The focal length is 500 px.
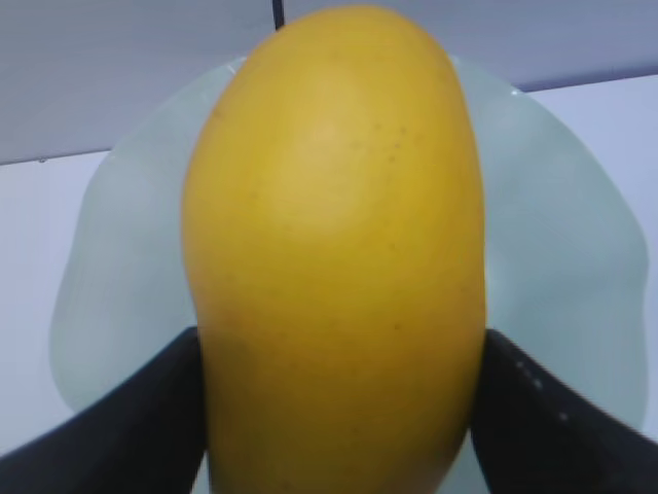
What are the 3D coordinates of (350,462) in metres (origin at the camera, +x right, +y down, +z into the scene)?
(0.004, 0.041, 0.089)

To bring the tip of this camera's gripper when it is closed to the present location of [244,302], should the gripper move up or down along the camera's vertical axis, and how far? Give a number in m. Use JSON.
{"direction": "up", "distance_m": 0.023}

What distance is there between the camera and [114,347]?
193 millimetres

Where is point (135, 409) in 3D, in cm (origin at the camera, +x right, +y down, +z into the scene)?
(-3.1, 2.9, 8.2)

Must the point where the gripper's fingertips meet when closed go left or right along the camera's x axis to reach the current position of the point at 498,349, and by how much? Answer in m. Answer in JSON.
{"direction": "right", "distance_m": 0.032}

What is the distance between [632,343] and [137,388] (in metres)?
0.214

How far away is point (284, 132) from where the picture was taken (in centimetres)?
8.2

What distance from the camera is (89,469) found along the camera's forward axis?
0.213 ft

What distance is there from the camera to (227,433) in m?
0.097

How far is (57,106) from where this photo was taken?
247 mm

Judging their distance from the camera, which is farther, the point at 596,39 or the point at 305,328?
the point at 596,39

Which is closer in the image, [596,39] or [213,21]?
[213,21]

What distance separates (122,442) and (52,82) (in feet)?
0.700

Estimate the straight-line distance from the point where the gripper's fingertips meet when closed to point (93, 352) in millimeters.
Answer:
121

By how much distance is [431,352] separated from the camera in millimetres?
88

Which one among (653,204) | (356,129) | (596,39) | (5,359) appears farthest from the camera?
(596,39)

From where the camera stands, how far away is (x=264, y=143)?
8.3 cm

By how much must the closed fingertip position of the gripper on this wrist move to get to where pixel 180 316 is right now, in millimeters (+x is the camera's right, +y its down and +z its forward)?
(-64, 1, 87)

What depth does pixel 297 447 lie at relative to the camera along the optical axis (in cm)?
8.9

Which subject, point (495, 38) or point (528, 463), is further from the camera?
point (495, 38)

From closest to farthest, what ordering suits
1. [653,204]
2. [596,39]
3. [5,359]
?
[5,359]
[653,204]
[596,39]

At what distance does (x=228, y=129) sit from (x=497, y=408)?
0.242ft

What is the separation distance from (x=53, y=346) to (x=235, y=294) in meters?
0.163

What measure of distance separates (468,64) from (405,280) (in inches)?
9.09

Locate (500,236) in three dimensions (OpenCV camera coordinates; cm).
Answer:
(8.0, 0.4, 23.6)

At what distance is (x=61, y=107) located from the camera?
0.248 metres

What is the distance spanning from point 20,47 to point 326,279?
8.16 inches
